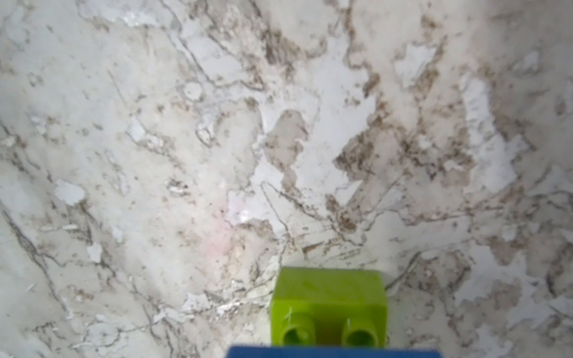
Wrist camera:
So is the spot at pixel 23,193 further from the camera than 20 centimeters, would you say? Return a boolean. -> False
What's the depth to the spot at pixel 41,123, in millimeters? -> 113 millimeters, roughly.
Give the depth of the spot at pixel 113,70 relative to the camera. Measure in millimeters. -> The camera is 107 millimeters from the spot at pixel 113,70.
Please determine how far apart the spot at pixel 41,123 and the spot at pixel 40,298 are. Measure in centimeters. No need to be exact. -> Looks like 5 centimeters.
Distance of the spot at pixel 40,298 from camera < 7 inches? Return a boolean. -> True
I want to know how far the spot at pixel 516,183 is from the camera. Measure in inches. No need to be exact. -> Approximately 4 inches.
